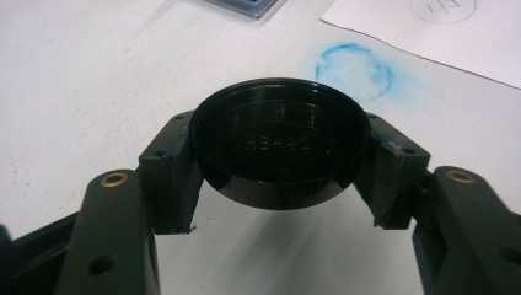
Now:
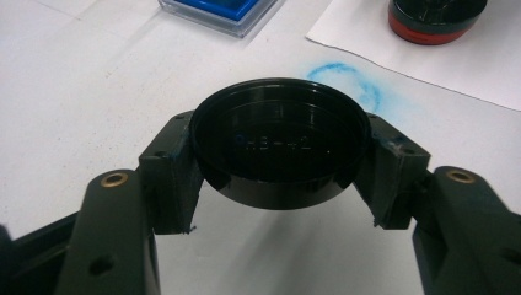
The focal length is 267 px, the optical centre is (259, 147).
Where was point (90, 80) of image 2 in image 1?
[109, 55]
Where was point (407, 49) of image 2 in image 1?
[422, 31]
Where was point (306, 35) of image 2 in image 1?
[321, 16]
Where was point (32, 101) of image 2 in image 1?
[54, 74]
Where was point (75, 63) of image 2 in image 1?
[95, 39]
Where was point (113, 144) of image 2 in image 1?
[130, 114]
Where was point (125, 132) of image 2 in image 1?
[142, 103]
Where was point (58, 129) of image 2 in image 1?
[78, 100]
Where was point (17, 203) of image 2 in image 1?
[39, 166]
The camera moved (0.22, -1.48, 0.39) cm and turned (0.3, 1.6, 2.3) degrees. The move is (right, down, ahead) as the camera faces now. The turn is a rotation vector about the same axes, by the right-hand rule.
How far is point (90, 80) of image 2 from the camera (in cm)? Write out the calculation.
In image 1: (109, 55)
Lens distortion: small
Corrected for the turn = (109, 55) rotated by (-0.3, -1.6, -2.3) degrees = (96, 61)
Parallax in y = 61 − 80 = -19 px
Pixels from centre = 61 − 147 = -86 px
Depth = (focal length × move down − pixels from centre × move ahead) / parallax = (267 × (-1.48) − (-86) × 0.39) / (-19) = (-395.16 − (-33.54)) / (-19) = -361.62 / (-19) = 19.0 cm
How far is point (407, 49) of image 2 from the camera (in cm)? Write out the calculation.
In image 1: (422, 31)
Lens distortion: small
Corrected for the turn = (422, 31) rotated by (-0.3, -1.6, -2.3) degrees = (407, 28)
Parallax in y = 28 − 49 = -21 px
Pixels from centre = 28 − 147 = -119 px
Depth = (focal length × move down − pixels from centre × move ahead) / parallax = (267 × (-1.48) − (-119) × 0.39) / (-21) = (-395.16 − (-46.41)) / (-21) = -348.75 / (-21) = 16.6 cm
